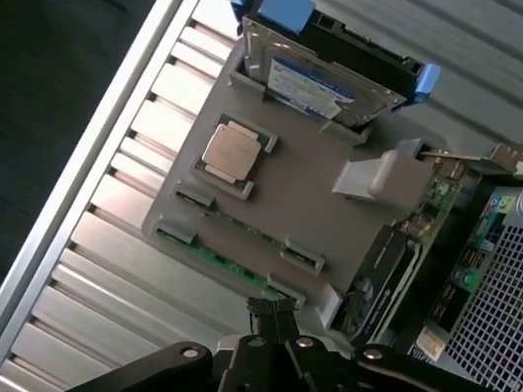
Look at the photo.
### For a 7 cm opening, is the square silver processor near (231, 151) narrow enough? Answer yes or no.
Yes

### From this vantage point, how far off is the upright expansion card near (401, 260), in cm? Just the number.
28.1

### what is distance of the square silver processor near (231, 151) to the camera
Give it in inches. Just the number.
13.6

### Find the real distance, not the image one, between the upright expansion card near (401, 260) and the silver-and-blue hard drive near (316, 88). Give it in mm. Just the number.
138

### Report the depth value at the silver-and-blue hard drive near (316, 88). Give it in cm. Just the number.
26.5

